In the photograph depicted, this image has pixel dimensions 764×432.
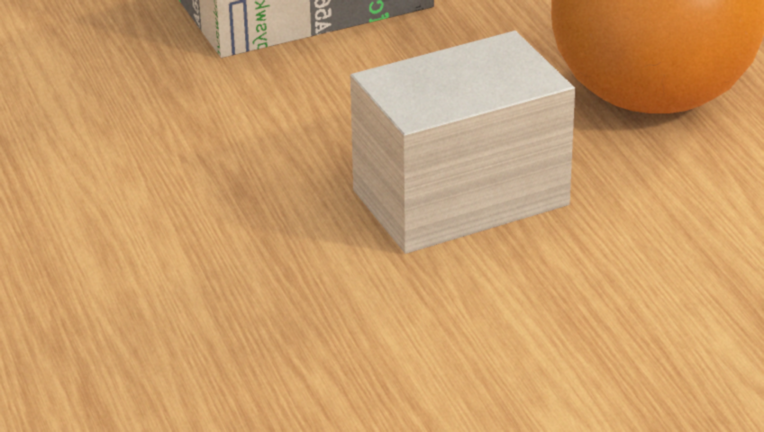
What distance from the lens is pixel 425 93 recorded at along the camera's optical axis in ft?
2.499

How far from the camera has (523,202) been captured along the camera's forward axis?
0.783 m

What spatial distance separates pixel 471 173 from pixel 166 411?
0.143 meters

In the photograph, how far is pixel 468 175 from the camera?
764mm

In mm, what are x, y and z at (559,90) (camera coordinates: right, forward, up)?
(63, 762, 45)

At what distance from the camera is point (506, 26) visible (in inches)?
35.39

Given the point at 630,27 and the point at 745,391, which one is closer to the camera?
the point at 745,391

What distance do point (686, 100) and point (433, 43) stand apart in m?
0.122

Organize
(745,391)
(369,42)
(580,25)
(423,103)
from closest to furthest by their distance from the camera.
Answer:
(745,391) < (423,103) < (580,25) < (369,42)

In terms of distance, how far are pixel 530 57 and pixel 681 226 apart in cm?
8.3

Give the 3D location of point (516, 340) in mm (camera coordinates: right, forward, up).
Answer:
(46, 731, -43)

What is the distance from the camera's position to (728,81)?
2.679 feet

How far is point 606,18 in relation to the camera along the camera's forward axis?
31.48 inches

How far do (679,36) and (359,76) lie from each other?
122 millimetres

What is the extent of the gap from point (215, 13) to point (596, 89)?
16.1 centimetres

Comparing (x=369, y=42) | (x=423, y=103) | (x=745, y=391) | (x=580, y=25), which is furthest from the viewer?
(x=369, y=42)

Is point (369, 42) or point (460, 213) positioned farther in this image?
point (369, 42)

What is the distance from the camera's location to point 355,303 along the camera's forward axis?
0.748 m

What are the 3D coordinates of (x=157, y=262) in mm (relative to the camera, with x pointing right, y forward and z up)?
(-81, 770, -17)

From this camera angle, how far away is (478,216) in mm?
777

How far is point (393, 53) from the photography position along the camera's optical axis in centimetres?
88.3

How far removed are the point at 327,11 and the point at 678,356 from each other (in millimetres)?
246
